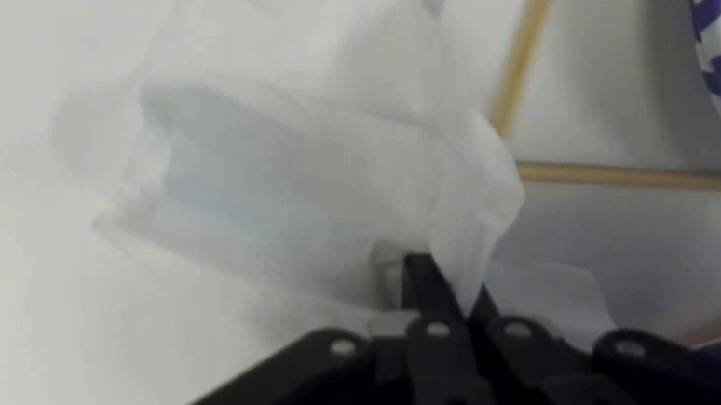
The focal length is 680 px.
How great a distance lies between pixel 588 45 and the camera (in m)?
0.205

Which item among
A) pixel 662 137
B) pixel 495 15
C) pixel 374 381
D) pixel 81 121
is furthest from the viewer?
pixel 662 137

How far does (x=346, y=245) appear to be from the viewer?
0.171 m

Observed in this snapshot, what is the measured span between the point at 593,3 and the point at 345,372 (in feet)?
0.465

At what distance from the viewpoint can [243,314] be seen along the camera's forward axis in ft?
0.625

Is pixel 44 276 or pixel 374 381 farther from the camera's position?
pixel 44 276

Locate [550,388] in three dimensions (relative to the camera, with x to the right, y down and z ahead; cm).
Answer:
(2.8, 2.8, 10.3)

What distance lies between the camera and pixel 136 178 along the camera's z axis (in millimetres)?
173

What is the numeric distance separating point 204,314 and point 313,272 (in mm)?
38

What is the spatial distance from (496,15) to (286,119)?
0.068m

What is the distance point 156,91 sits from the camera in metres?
0.170

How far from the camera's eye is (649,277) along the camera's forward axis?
0.231 m

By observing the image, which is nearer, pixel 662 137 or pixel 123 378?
pixel 123 378

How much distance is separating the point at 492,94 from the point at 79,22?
11.2 cm

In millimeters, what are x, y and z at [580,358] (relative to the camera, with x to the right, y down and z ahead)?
(38, 28, 122)

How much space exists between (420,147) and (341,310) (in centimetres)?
4.6

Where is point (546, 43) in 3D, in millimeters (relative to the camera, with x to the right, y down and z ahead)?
(53, -45, 201)

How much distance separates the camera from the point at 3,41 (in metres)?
0.159

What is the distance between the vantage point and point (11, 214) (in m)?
0.167

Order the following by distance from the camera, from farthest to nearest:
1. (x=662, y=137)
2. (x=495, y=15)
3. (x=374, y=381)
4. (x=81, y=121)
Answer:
(x=662, y=137), (x=495, y=15), (x=81, y=121), (x=374, y=381)

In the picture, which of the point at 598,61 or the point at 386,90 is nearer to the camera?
the point at 386,90

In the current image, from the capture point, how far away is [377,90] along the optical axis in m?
0.175

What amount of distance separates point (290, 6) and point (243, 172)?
0.144 ft
